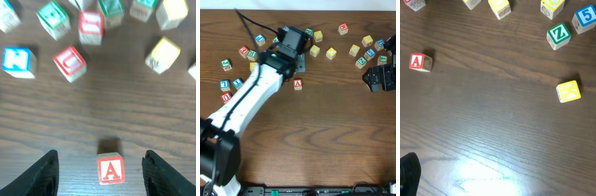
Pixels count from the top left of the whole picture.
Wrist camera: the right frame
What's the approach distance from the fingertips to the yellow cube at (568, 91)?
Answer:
The yellow cube at (568, 91) is 0.19 m ahead.
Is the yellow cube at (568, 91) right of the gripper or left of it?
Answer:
right
